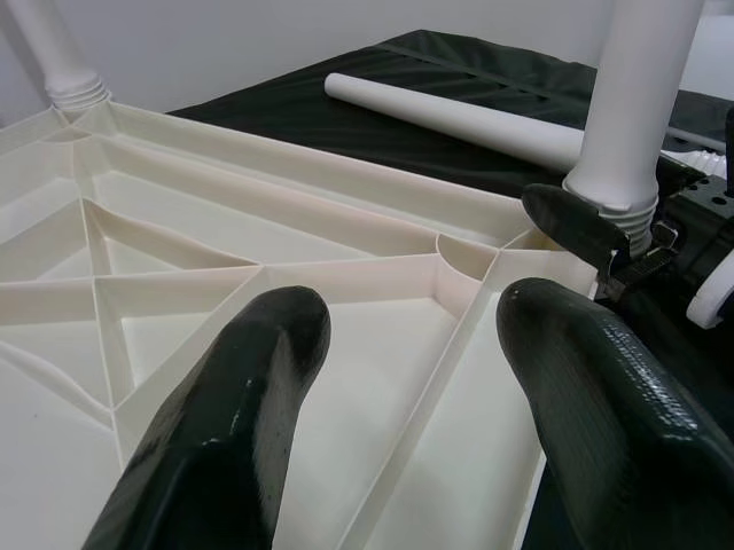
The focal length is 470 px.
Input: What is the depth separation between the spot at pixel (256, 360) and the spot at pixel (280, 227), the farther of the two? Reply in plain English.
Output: Relative to the spot at pixel (256, 360), the spot at pixel (280, 227) is further back by 22.8 cm.
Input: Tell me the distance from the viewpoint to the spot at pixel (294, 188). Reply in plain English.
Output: From where the picture was taken, the spot at pixel (294, 188) is about 32.2 cm away.
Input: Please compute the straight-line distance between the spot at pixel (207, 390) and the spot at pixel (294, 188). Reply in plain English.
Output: The Euclidean distance from the spot at pixel (207, 390) to the spot at pixel (294, 188) measures 27.2 cm.
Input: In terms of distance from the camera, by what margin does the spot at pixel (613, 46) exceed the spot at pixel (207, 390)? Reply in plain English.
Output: Relative to the spot at pixel (207, 390), the spot at pixel (613, 46) is further back by 14.7 cm.
